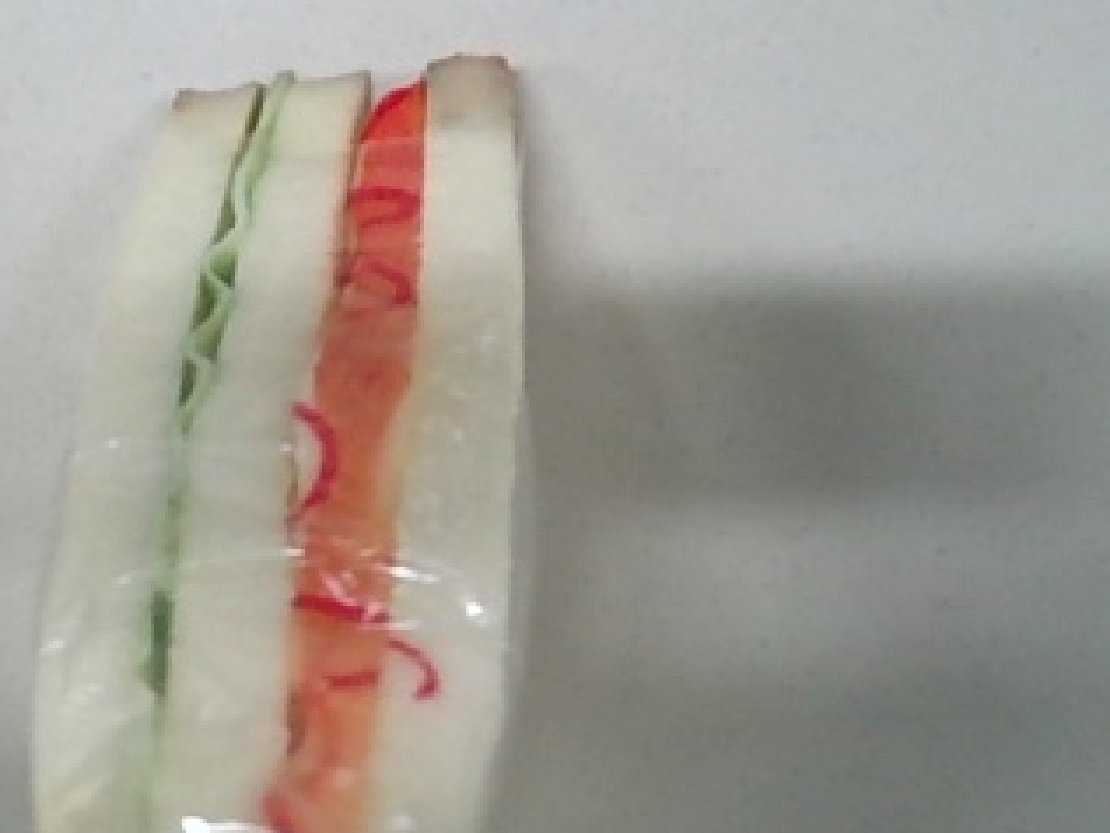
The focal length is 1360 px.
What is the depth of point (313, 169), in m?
0.168
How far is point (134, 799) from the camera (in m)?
0.133
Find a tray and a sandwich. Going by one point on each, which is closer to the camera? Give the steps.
Tray: at (992, 134), depth: about 17.7 cm
Sandwich: at (281, 628), depth: about 13.7 cm
Compare the depths: 13.7 < 17.7
Answer: sandwich
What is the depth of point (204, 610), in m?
0.139
